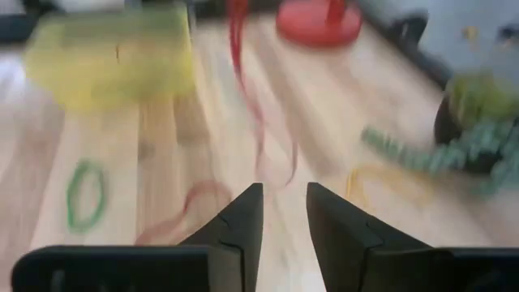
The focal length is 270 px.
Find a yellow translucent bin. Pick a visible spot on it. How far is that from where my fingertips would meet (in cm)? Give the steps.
Where the fingertips would meet: pixel (286, 192), depth ≈ 10.9 cm
Yellow translucent bin: pixel (89, 76), depth ≈ 29.7 cm
Ahead = object depth − fingertip depth = 29.7 − 10.9 = 18.8 cm
Right of the fingertips ≈ -20.5 cm
Down from the fingertips ≈ -9.9 cm
Straight-line distance = √(ahead² + right² + down²) = √(18.8² + (-20.5)² + (-9.9)²) = 29.5 cm
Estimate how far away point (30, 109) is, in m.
0.334
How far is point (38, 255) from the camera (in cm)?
3.6
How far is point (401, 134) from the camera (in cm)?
31.2
